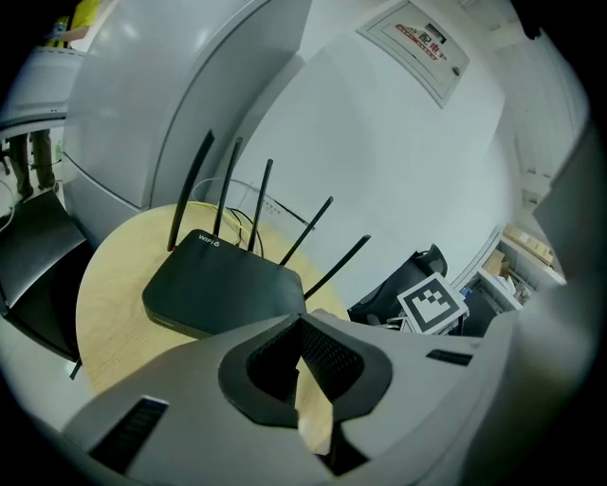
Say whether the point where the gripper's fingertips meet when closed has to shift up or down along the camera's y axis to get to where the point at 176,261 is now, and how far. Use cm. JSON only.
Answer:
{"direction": "up", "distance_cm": 2.2}

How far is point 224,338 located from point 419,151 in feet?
2.550

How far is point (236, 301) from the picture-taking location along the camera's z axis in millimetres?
189

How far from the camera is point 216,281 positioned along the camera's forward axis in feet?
0.628

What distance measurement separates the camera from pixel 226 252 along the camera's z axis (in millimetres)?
247

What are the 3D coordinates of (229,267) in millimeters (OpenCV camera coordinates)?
(-123, 46, 227)

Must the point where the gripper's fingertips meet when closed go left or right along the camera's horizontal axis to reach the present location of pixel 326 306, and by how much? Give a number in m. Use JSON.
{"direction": "right", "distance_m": 0.066}

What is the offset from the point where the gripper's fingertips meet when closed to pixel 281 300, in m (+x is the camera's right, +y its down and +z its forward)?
(-0.043, 0.055, 0.134)

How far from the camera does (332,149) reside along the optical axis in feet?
1.517

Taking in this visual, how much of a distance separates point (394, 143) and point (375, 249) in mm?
464

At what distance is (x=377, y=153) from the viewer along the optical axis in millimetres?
458

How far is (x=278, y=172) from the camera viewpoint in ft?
1.654

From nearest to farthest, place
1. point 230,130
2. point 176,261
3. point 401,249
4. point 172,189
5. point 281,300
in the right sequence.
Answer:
point 176,261, point 281,300, point 172,189, point 230,130, point 401,249

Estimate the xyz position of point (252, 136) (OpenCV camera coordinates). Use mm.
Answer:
(-177, -382, 443)

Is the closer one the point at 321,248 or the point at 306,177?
the point at 306,177

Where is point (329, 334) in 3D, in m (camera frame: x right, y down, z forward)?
(0.015, 0.050, 0.067)

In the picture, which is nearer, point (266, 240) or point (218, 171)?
point (266, 240)

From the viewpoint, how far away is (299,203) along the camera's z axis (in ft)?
1.817

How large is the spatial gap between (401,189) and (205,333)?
733mm

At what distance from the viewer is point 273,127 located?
0.431 m

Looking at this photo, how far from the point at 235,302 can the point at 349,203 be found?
521 millimetres

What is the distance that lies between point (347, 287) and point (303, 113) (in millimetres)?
820

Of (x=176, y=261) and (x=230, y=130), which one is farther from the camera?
(x=230, y=130)

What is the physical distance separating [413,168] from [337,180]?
34.6 centimetres

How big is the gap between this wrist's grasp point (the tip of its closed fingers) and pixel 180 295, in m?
0.162

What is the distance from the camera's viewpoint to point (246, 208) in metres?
0.558

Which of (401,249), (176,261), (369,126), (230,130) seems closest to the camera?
(176,261)
